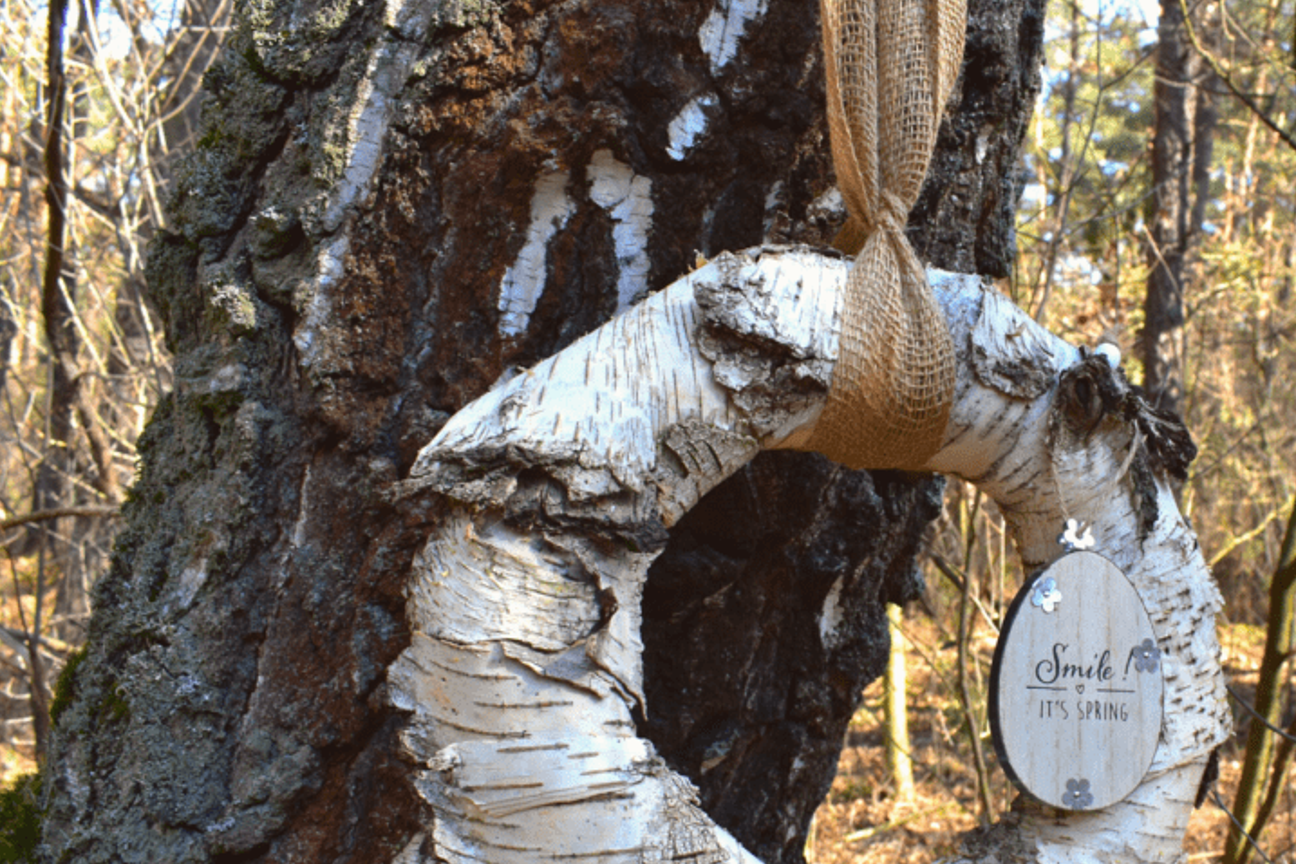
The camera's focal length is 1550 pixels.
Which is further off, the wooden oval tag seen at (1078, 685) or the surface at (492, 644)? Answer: the wooden oval tag seen at (1078, 685)
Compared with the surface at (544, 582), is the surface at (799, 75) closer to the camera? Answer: no
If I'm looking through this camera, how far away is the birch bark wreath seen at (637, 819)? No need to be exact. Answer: roughly 52 cm
